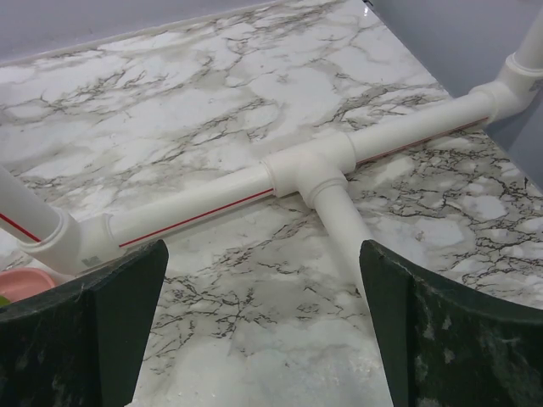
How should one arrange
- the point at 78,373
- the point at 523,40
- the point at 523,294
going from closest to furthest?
the point at 78,373 < the point at 523,294 < the point at 523,40

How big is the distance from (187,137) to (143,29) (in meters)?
0.238

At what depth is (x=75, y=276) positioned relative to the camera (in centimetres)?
23.4

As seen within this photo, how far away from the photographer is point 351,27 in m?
0.398

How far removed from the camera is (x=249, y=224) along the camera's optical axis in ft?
0.834

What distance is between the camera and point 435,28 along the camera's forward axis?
36.5cm

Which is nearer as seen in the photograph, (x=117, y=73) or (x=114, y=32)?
(x=117, y=73)

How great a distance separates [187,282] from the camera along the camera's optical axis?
232 mm

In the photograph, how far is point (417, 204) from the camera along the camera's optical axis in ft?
0.828

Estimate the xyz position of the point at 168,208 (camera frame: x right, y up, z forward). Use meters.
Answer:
(-0.076, -0.002, 0.238)

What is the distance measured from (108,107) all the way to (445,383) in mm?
378

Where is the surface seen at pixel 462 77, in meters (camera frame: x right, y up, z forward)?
(0.193, 0.131, 0.336)

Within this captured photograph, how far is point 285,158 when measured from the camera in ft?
0.811

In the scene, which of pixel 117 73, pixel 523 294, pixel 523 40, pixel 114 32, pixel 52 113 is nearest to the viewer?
pixel 523 294

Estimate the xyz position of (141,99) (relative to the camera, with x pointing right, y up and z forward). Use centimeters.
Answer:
(-14.2, 11.3, 35.2)

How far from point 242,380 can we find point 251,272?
0.068 metres

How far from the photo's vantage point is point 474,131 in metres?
0.288

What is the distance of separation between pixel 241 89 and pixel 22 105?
0.247 m

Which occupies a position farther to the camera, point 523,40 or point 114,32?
point 114,32

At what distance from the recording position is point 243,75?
1.184 feet

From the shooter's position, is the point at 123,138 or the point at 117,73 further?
the point at 117,73

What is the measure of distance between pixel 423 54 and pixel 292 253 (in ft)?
0.993

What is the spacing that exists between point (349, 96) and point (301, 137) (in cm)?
7.4
